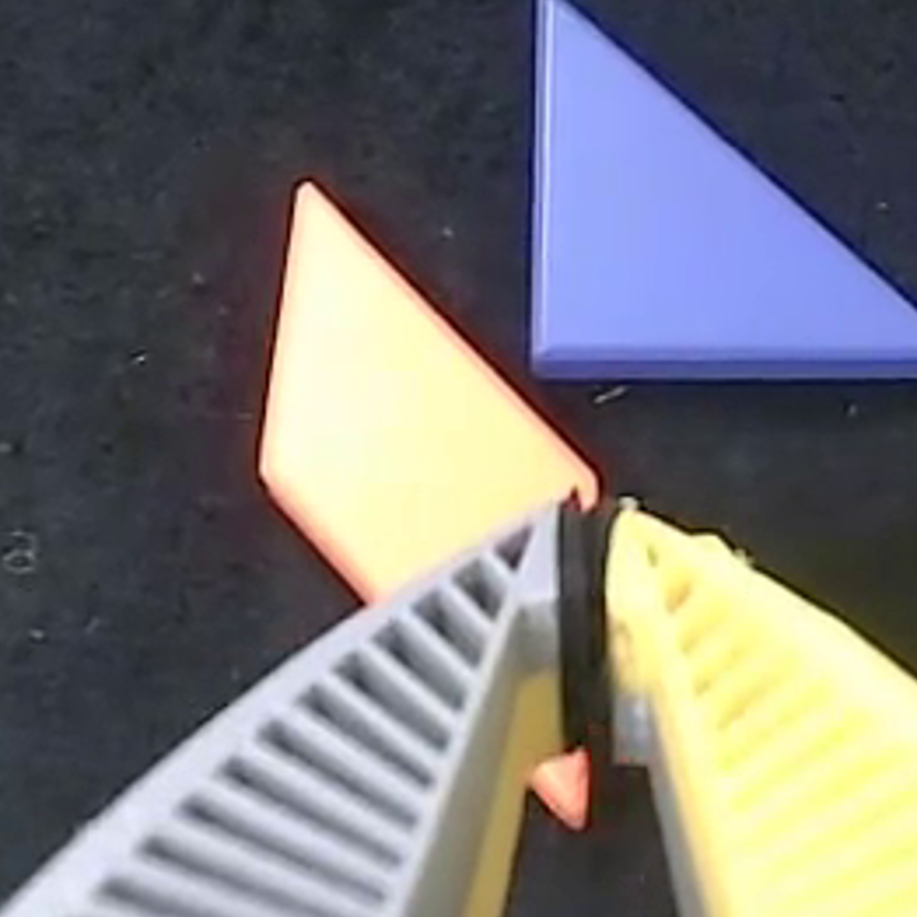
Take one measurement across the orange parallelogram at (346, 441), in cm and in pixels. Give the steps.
Real span ~ 2.7 cm
Edges: (282, 504), (457, 333)
Apparent span = sqrt((457 - 282)**2 + (504 - 333)**2) = 245 px
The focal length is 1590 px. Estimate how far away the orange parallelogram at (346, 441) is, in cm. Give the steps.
Distance = focal length * real span / apparent span = 1590 * 2.7 / 245 = 17.5 cm
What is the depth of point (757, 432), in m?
0.183
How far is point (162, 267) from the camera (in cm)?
18.7
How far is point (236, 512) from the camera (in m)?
0.176
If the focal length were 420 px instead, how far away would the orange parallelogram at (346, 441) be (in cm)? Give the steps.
Distance = focal length * real span / apparent span = 420 * 2.7 / 245 = 4.6 cm
